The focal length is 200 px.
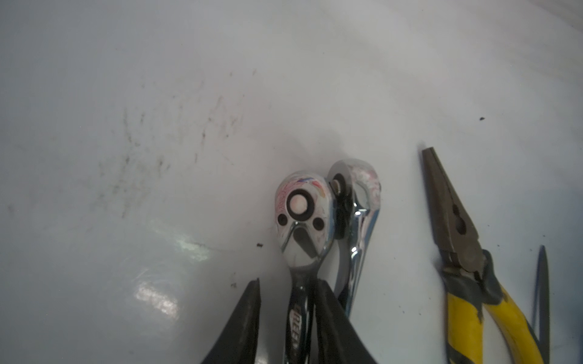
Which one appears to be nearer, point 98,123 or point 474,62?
point 98,123

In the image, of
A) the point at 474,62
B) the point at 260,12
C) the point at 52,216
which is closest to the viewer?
the point at 52,216

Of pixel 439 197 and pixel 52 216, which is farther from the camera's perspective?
pixel 439 197

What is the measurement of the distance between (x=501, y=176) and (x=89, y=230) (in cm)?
24.0

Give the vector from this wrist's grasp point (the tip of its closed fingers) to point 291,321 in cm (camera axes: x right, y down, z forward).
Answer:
(0.2, 0.8, -0.5)

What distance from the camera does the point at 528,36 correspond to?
16.1 cm

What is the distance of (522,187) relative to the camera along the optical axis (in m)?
0.146

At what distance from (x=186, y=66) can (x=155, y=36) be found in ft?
0.060

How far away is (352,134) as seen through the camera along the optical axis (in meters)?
0.118

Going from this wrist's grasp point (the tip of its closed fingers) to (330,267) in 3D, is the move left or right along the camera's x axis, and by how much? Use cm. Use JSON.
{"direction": "right", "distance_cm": 2.3}

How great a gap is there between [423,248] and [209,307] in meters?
0.121

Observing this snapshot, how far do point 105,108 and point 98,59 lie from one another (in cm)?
2.1

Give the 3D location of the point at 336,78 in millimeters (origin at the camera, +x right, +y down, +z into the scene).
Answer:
(28, -53, 118)

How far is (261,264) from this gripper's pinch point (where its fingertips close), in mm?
18

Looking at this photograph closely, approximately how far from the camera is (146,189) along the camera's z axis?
9.1 centimetres

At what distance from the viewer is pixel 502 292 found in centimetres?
11.5

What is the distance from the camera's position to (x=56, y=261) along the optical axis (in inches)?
3.23

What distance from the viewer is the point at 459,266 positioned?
0.379ft

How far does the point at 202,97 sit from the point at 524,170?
0.726 feet

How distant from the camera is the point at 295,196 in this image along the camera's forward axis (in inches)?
3.50

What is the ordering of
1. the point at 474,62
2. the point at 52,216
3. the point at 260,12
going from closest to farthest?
1. the point at 52,216
2. the point at 260,12
3. the point at 474,62

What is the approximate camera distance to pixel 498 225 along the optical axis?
138mm

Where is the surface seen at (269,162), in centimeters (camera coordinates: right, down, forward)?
(-1.0, -0.7, 10.5)

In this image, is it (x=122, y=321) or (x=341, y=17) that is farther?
(x=341, y=17)

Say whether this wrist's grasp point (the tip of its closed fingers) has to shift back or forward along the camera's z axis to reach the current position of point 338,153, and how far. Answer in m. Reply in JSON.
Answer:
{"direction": "forward", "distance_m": 0.020}

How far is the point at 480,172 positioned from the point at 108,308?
0.715ft

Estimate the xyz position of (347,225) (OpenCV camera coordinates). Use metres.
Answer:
(0.026, 0.020, 0.090)
